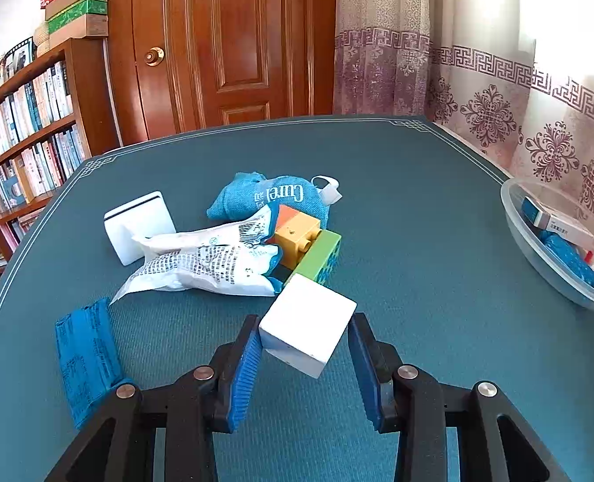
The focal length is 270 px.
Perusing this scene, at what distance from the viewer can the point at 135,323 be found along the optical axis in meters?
0.171

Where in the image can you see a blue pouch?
(262,200)

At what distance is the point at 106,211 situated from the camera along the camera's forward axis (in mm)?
288

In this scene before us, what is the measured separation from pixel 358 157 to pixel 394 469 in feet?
1.175

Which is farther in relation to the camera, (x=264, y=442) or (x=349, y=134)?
(x=349, y=134)

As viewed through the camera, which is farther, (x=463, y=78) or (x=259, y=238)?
(x=463, y=78)

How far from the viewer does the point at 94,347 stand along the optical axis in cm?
12.8

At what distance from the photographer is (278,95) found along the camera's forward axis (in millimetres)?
905

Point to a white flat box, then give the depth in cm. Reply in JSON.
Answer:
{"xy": [136, 227], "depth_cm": 20.4}

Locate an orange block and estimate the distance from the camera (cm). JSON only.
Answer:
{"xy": [297, 236], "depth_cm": 19.2}

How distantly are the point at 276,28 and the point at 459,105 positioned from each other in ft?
2.242

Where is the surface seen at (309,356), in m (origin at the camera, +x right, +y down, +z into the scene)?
(0.004, 0.042, 0.093)

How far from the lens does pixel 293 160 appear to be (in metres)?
0.356

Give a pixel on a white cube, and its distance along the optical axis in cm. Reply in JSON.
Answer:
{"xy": [308, 328], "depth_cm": 10.0}

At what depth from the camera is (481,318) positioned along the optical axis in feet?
0.539

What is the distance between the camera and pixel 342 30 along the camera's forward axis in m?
0.582

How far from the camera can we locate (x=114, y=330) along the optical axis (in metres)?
0.165

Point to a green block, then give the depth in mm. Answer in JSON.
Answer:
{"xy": [319, 258], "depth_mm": 179}

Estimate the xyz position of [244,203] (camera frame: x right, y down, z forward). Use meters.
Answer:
(-0.045, -0.032, 0.228)

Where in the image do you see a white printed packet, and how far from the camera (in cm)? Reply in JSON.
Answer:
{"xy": [209, 262], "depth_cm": 16.6}

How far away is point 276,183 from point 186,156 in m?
0.235

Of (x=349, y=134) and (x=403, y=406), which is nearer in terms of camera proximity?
(x=403, y=406)

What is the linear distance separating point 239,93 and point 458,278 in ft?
3.110
